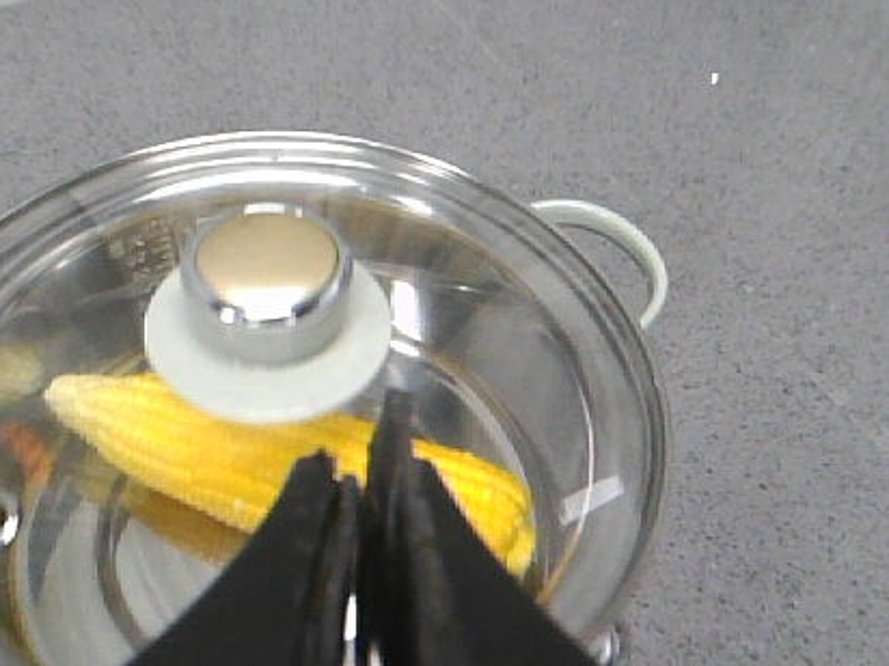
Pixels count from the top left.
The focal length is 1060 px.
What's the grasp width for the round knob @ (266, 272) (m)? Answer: 0.044
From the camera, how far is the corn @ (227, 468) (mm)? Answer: 368
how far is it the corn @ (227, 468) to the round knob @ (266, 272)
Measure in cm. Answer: 11.3
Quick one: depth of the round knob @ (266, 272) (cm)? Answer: 28.0
